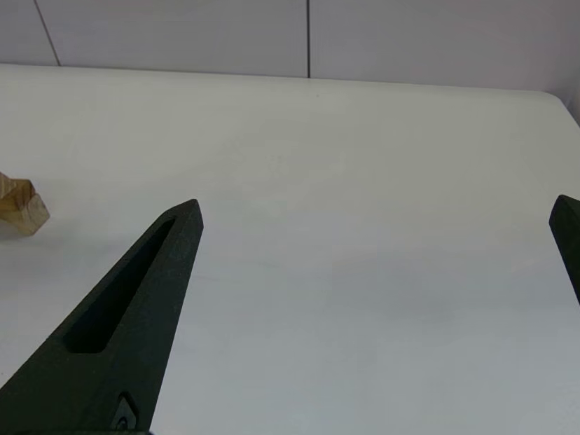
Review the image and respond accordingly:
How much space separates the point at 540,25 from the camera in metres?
0.603

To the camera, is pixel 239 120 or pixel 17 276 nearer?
pixel 17 276

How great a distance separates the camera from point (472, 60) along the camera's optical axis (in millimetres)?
640

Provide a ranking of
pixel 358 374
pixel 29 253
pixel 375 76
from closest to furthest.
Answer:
pixel 358 374 < pixel 29 253 < pixel 375 76

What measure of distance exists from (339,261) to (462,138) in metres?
0.286

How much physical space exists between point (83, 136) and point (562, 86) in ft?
2.197

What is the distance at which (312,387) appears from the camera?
30.8 centimetres

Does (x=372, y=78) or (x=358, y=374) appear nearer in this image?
(x=358, y=374)

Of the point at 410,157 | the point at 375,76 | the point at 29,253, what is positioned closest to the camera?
the point at 29,253

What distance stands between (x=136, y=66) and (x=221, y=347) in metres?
0.517

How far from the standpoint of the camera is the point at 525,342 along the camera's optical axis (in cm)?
34.0

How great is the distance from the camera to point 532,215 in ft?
1.515

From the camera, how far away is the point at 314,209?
1.494ft

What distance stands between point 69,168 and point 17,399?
48.8cm

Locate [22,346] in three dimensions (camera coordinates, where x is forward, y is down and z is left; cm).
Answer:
(32.6, 9.6, 20.2)

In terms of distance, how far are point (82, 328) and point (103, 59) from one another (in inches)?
27.55

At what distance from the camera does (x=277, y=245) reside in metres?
0.415

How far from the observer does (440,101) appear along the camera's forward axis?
658mm

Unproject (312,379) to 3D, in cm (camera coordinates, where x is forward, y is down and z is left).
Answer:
(31.2, 11.4, -1.6)

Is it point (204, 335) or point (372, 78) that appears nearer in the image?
point (204, 335)

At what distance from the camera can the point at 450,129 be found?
59.7cm

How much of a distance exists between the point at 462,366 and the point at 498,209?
20.8 cm

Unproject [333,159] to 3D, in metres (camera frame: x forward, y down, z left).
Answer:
(0.527, -0.066, -0.050)
